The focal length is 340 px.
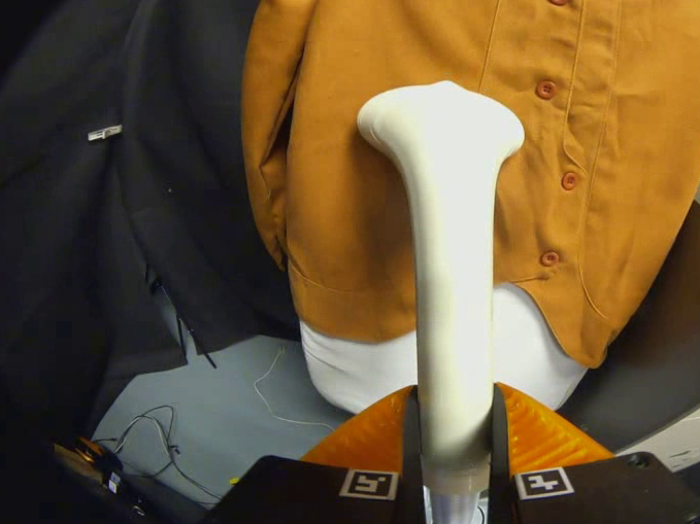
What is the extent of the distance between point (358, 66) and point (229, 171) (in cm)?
62.6

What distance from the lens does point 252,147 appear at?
0.283 metres

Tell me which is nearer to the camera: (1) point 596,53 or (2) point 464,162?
(2) point 464,162

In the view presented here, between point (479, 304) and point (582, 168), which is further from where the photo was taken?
point (582, 168)

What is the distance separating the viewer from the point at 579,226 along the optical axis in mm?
226

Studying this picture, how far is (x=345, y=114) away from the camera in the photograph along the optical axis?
234mm

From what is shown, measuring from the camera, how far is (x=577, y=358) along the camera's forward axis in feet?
0.966

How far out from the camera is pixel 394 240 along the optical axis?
27.3 cm

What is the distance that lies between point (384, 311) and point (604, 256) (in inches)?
8.29

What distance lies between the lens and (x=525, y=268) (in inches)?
10.15

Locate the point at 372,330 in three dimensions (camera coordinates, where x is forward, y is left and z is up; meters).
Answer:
(0.322, -0.019, -0.076)

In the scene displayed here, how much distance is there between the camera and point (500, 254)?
259 millimetres

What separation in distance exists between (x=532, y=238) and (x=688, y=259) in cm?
15.8

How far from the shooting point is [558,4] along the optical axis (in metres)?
0.141

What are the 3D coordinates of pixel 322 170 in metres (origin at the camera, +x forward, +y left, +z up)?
(0.259, 0.025, 0.081)

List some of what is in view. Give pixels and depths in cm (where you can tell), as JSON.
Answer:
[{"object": "steamer", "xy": [452, 272], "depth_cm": 11.9}, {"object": "shirt", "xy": [503, 97]}, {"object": "white form", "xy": [354, 370], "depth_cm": 35.6}]

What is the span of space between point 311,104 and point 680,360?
1.307ft
